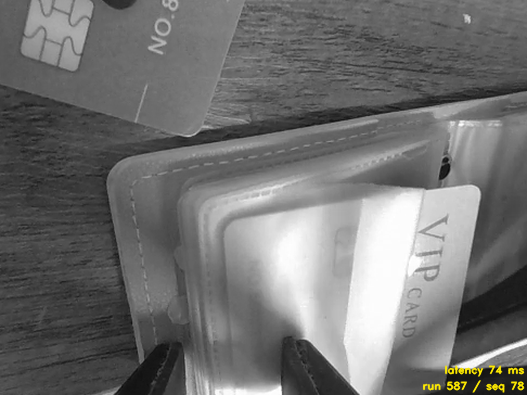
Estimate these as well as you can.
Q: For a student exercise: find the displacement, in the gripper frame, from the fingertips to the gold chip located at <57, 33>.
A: 2.7 cm left, 6.9 cm up, 0.3 cm back
